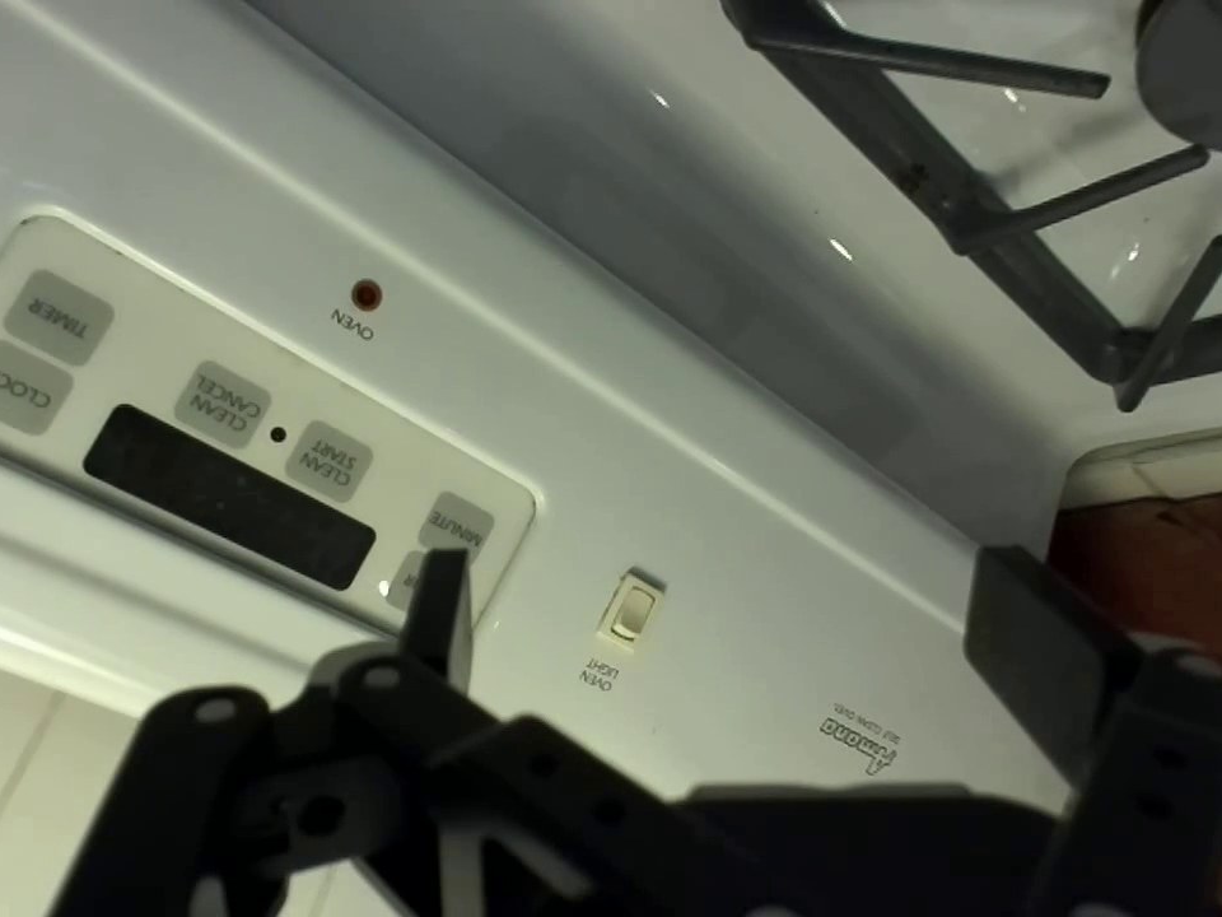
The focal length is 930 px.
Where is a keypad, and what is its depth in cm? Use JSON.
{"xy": [147, 288], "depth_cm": 21.5}
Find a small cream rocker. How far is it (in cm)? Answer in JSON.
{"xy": [632, 610], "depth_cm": 28.2}
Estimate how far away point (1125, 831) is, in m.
0.080
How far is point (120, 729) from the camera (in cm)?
29.3
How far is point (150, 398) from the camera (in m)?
0.220
